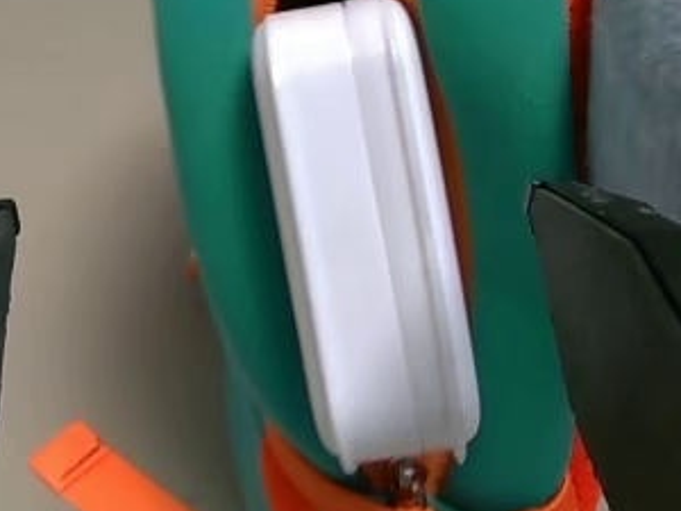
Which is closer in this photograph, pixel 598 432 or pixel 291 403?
pixel 598 432

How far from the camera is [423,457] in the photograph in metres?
0.212

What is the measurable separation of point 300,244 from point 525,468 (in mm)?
78

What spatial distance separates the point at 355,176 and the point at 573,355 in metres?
0.069

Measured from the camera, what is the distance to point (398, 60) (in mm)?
168

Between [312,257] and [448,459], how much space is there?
6.5 centimetres

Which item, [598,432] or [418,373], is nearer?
[598,432]

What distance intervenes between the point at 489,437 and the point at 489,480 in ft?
0.040

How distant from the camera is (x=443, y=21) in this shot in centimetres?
16.9

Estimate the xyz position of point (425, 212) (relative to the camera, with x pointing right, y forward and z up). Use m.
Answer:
(0.016, 0.175, 0.008)

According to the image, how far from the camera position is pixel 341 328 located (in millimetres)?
178

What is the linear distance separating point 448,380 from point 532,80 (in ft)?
0.198

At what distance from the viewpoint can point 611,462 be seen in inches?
4.09

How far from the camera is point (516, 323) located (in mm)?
192

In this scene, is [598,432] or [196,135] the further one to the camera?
[196,135]

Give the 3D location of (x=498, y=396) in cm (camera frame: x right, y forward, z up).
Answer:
(3.3, 20.0, -2.9)

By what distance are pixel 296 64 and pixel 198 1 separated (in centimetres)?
3.2

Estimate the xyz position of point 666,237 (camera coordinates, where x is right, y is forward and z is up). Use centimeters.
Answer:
(3.5, 10.3, 0.2)

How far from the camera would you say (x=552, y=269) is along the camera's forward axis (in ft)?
0.394

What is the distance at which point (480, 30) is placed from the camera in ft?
0.550

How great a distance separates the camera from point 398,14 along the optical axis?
0.169 metres
